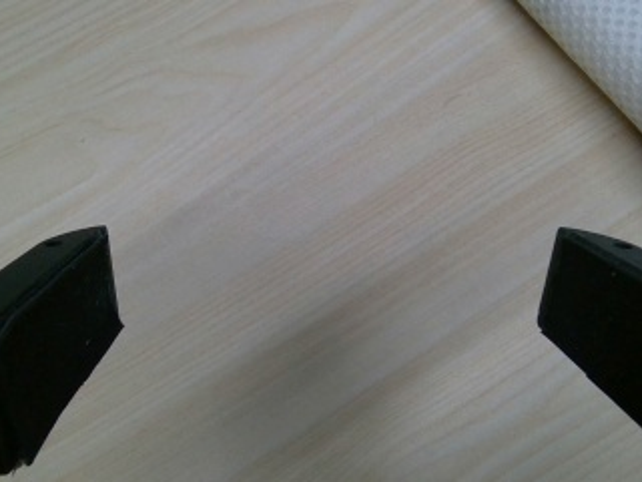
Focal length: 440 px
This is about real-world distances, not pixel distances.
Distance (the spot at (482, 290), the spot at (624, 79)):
0.098 meters
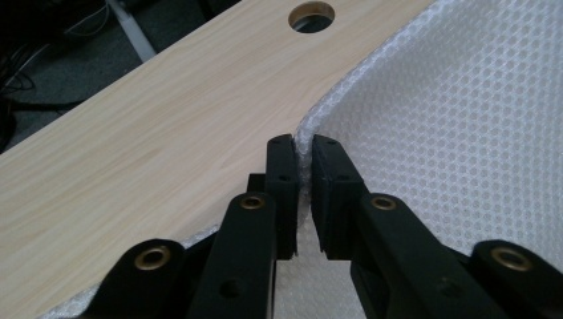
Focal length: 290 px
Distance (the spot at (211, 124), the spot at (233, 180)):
0.062 meters
